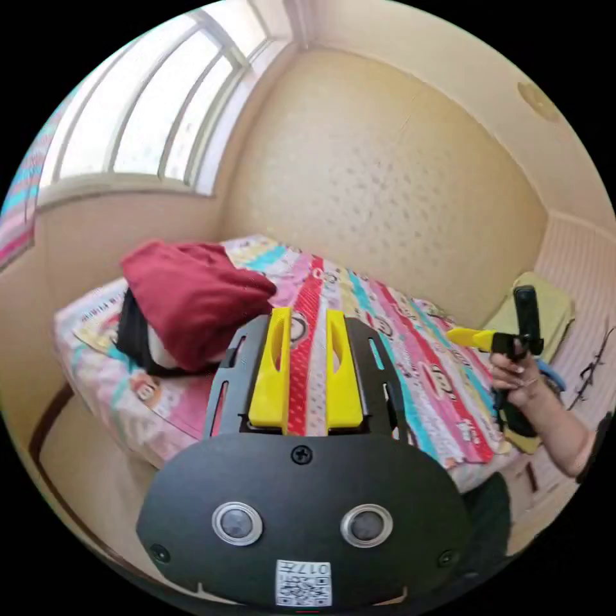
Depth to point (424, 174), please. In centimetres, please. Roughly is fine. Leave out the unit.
108

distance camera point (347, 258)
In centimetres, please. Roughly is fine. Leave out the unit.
160

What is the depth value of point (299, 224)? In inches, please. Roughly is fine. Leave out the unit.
58

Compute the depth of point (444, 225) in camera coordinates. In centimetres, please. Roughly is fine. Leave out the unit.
129

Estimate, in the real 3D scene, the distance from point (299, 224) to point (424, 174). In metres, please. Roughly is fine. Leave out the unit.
1.23

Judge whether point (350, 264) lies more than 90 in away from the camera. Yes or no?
no

